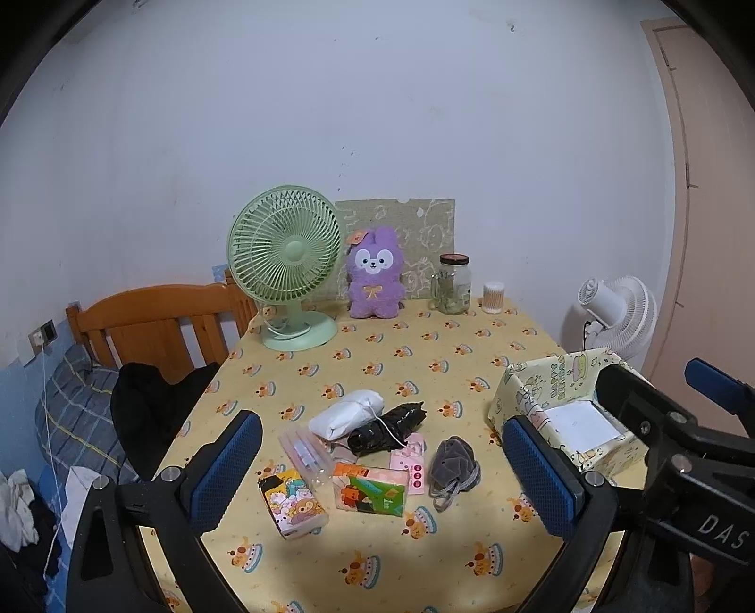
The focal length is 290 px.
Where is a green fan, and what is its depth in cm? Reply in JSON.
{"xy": [284, 239], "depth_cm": 44.8}
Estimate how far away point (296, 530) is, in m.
0.22
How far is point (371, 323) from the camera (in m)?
0.68
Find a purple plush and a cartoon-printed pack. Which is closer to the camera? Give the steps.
Purple plush: pixel (376, 260), depth ≈ 67.5 cm
Cartoon-printed pack: pixel (297, 511), depth ≈ 23.7 cm
Depths: 23.7 < 67.5
Closer to the camera: cartoon-printed pack
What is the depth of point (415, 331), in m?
0.63
